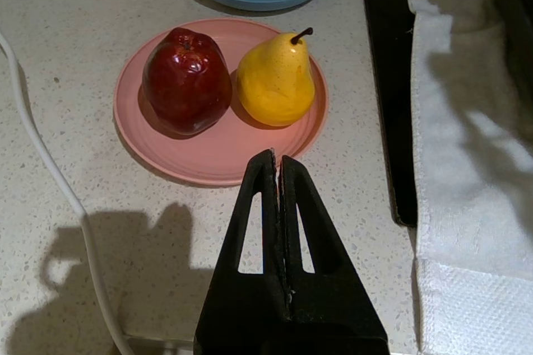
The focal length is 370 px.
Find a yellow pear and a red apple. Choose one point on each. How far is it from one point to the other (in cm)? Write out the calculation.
Yellow pear: at (276, 80), depth: about 29.3 cm
Red apple: at (185, 80), depth: about 27.5 cm
Offset across the image: about 7.0 cm
Depth offset = 29.3 - 27.5 = 1.8 cm
Distance = sqrt(offset across the image^2 + depth offset^2) = sqrt(7.0^2 + 1.8^2) = 7.2 cm
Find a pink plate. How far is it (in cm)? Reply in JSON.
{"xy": [214, 158], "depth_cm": 32.6}
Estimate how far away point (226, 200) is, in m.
0.312
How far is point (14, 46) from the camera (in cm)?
38.5
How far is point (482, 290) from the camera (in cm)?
28.0
